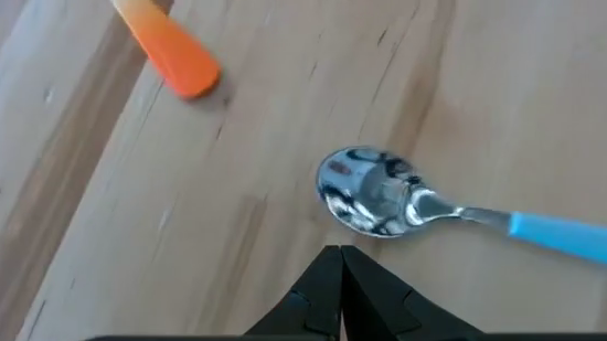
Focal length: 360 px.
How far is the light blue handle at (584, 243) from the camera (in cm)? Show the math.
Real size ≈ 1.1 cm
Edge pixels: (582, 258), (588, 224)
Size in pixels = √((588 - 582)² + (258 - 224)²) = 35 px
Depth = focal length × real size / size in pixels = 360 × 1.1 / 35 = 11.3 cm
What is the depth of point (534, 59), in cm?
13.0
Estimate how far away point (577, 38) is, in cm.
13.3
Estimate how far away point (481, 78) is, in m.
0.127
